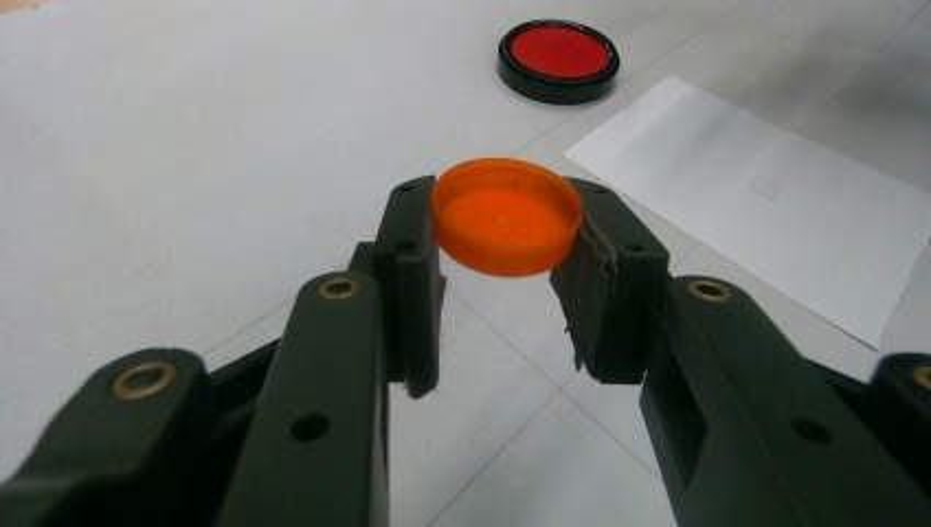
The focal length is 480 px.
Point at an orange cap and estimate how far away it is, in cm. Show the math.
Location: (506, 216)
Edge pixels: (433, 217), (582, 217)
Size in pixels = 582 - 433 = 149 px
True size ≈ 3.2 cm
Distance = focal length × true size / size in pixels = 480 × 3.2 / 149 = 10.3 cm
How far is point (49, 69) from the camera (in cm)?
25.7
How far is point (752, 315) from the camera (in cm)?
7.4
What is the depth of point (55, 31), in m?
0.28
